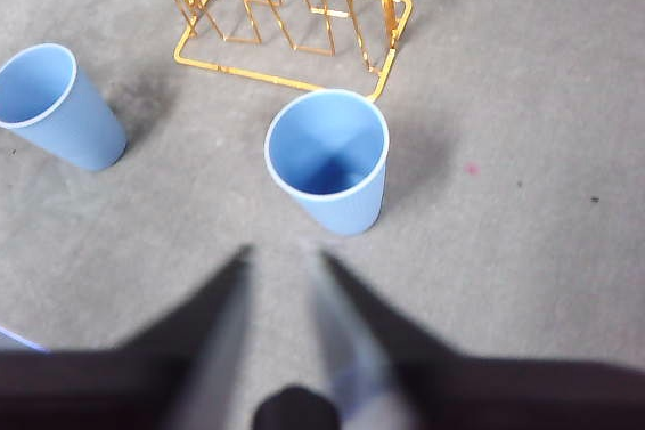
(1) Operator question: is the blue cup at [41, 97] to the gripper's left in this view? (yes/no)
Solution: yes
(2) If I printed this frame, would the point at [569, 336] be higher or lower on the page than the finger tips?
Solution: lower
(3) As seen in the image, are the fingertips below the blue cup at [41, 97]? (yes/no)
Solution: yes
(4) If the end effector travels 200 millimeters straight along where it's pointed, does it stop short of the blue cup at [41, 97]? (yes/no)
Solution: yes
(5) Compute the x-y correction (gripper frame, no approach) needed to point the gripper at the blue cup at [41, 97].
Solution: 228 millimeters left, then 50 millimeters down
